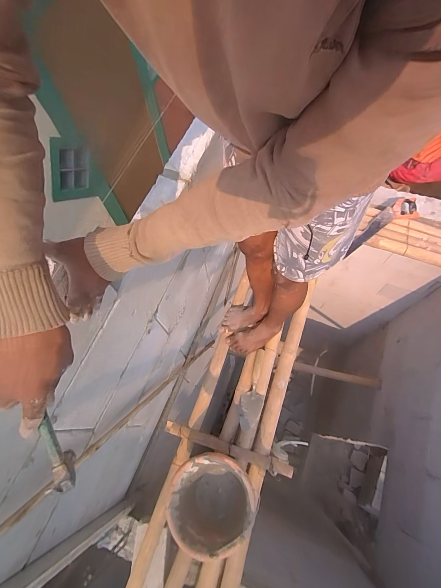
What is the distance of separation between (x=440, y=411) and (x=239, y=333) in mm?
1258

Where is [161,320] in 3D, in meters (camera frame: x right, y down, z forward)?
(-0.170, 0.075, 0.860)

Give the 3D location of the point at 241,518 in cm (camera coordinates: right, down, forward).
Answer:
(6.8, 70.2, 92.5)

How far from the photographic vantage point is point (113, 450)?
84.2 centimetres

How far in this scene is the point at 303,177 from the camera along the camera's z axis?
0.285 meters

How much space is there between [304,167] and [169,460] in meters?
1.587

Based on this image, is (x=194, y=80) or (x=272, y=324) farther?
(x=272, y=324)

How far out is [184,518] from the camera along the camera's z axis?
871mm

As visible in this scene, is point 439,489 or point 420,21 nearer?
point 420,21

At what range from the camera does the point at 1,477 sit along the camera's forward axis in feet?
1.504

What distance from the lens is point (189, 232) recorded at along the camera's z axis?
37.4 cm

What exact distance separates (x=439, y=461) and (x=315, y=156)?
1813 mm

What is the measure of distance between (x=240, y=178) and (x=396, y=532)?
6.619 ft

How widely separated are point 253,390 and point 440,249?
110.5 cm

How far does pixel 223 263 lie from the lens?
1414mm

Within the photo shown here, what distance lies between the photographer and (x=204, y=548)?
80.3 centimetres

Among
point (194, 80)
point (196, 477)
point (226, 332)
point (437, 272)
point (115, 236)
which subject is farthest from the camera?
point (437, 272)

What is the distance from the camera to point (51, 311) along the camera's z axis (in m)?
0.296

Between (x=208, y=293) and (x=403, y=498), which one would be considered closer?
(x=208, y=293)

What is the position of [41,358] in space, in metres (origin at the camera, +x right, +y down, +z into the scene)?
(-0.176, 0.063, 0.296)

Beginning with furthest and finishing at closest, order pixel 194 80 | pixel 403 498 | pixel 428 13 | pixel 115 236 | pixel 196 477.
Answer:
pixel 403 498
pixel 196 477
pixel 115 236
pixel 194 80
pixel 428 13

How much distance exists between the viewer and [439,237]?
141.7 centimetres
